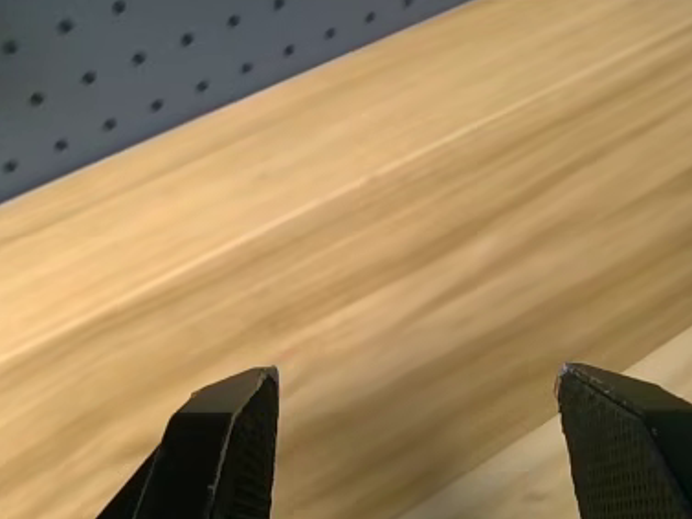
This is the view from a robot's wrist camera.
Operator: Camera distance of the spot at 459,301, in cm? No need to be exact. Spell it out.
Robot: twenty-five centimetres
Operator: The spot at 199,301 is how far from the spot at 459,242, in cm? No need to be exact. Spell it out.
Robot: ten centimetres
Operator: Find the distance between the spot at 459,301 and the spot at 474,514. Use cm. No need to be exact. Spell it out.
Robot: eight centimetres
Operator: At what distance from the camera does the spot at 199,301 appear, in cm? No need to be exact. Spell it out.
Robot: twenty-seven centimetres
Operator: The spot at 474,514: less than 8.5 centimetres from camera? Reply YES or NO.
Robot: NO
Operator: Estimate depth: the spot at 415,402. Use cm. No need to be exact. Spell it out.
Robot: twenty-two centimetres
